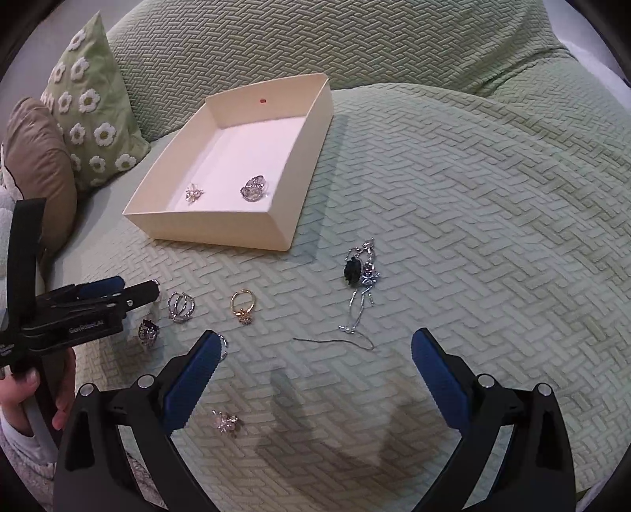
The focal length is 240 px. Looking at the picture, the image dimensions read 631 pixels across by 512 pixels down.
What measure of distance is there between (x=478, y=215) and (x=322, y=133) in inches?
6.39

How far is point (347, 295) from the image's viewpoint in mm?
155

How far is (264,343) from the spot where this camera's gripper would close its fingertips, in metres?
0.045

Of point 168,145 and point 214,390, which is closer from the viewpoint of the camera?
point 214,390

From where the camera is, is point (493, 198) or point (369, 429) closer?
point (369, 429)

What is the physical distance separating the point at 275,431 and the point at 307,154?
20.6cm

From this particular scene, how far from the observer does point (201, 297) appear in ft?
0.586

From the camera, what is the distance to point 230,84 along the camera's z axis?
299 millimetres

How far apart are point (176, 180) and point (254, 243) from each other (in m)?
0.160

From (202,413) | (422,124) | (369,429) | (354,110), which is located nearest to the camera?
(369,429)

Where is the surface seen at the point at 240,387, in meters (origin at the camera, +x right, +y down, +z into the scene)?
(-0.049, 0.085, 0.142)

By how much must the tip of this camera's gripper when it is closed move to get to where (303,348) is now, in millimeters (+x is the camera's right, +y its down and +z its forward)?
(-8, 18, 17)

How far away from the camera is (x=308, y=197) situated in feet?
0.653

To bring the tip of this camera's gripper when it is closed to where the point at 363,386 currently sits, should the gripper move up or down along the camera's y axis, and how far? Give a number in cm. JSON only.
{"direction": "down", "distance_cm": 3.8}

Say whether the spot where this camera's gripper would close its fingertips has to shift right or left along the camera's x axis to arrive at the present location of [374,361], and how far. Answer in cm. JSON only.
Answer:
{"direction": "right", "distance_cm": 3.5}

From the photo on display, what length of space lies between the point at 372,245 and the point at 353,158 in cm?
9.5

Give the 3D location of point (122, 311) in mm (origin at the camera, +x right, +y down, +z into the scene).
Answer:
(-135, 35, 129)

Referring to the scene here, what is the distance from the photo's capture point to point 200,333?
16.5 cm

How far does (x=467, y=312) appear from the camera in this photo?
129 mm

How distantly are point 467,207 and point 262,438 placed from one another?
21.9 cm

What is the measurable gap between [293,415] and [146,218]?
0.196 metres

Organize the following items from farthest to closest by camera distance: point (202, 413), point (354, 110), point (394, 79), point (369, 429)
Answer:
point (394, 79), point (354, 110), point (202, 413), point (369, 429)

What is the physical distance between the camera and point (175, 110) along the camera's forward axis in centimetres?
33.1

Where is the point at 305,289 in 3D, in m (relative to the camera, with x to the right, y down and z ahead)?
(-0.005, 0.019, 0.163)

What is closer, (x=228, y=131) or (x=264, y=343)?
(x=264, y=343)

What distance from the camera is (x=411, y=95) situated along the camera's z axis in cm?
24.5

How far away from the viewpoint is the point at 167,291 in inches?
7.44
